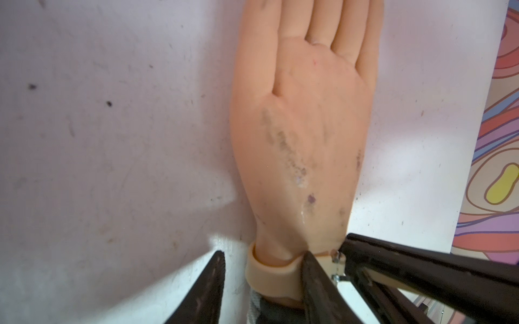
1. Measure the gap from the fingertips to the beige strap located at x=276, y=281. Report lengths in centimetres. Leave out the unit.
1.2
